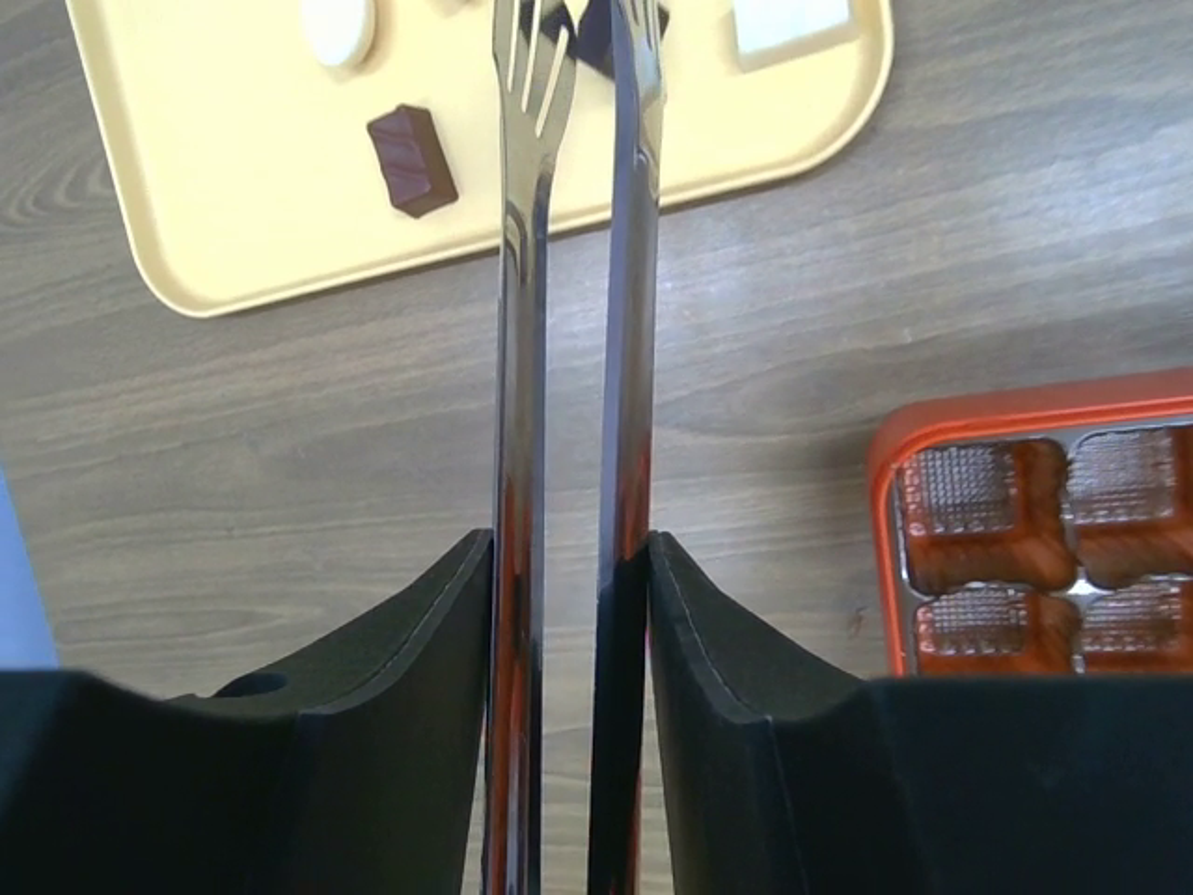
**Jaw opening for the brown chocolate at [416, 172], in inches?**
0.9 inches

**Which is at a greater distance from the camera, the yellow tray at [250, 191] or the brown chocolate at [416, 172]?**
the yellow tray

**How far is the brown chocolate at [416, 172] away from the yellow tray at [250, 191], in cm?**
9.1 centimetres

